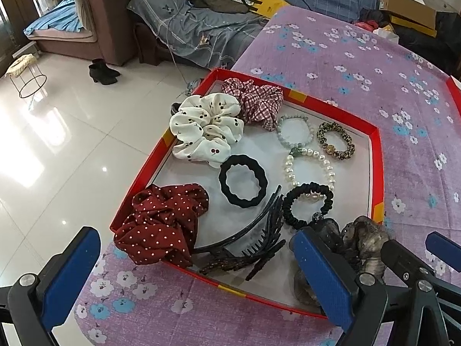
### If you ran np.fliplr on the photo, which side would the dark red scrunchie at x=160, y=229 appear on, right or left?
Right

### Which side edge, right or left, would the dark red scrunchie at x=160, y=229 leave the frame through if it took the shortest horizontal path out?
Left

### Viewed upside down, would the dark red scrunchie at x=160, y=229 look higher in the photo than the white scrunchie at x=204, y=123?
Yes

